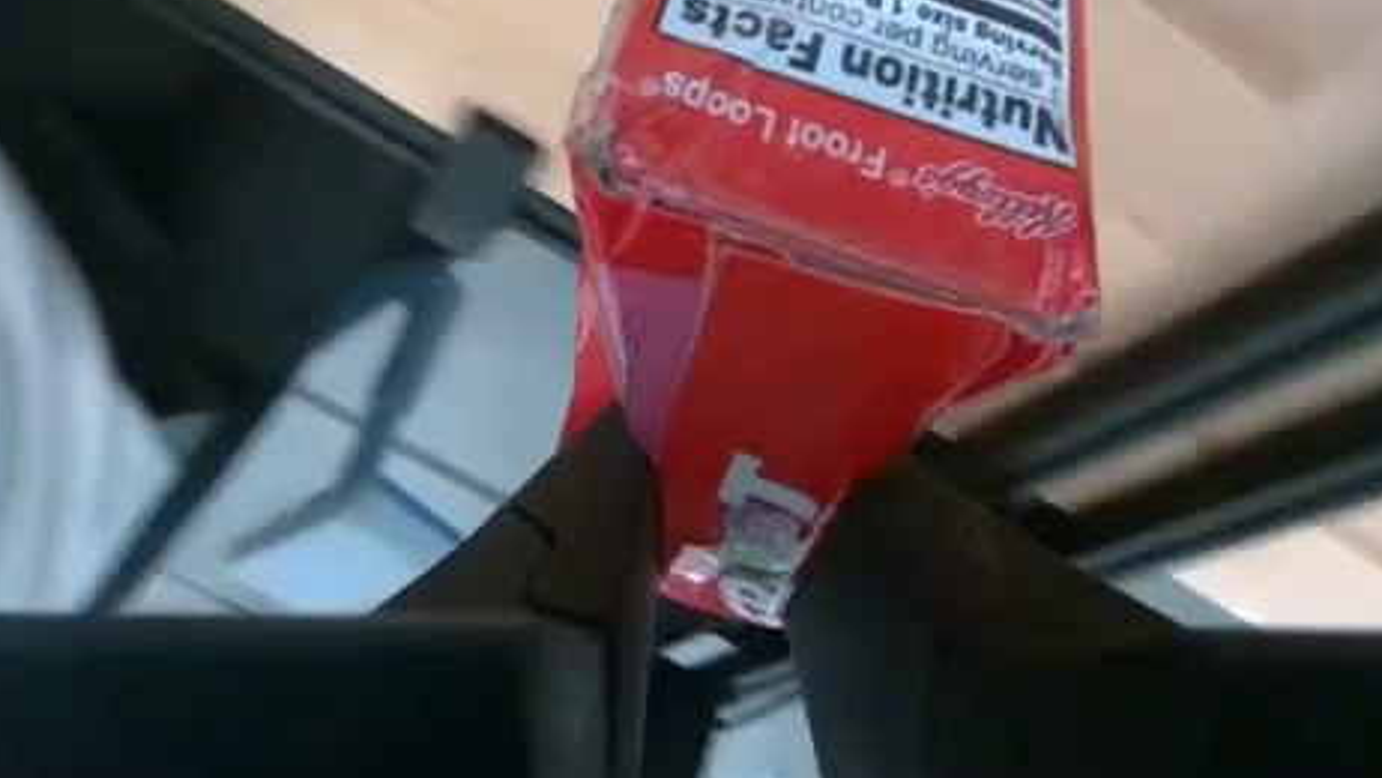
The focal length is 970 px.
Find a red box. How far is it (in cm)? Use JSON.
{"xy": [830, 145], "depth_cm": 7.7}
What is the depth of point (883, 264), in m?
0.07
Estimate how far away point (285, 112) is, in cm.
30.7
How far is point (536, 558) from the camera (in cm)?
6.6
